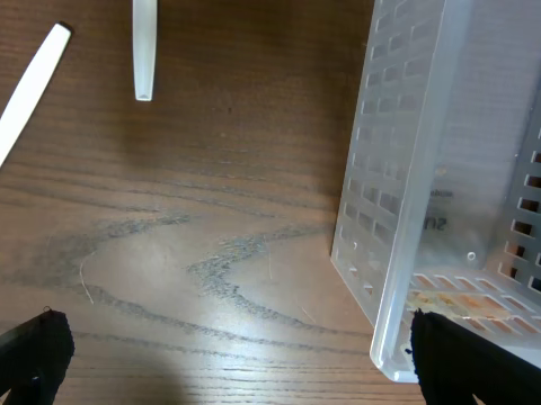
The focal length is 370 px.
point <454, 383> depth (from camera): 3in
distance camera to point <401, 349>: 6in
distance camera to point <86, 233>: 8in
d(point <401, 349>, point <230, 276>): 4in
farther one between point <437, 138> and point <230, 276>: point <230, 276>
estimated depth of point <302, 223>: 8in
